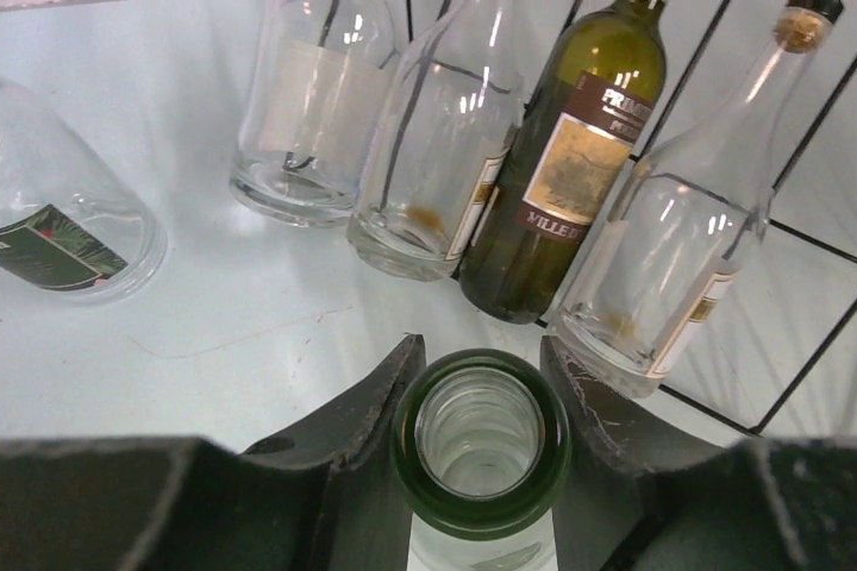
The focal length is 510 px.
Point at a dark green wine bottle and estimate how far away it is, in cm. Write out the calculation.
Position in the image: (604, 74)
Edge pixels: (519, 131), (616, 175)
Span in the image = √((616 − 519)² + (175 − 131)²) = 107 px
Physical span ≈ 6.8 cm
Distance = focal length × physical span ÷ span in the image = 510 × 6.8 ÷ 107 = 32.4 cm
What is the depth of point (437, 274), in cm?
37.2
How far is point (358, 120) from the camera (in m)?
0.353
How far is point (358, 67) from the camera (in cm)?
33.3
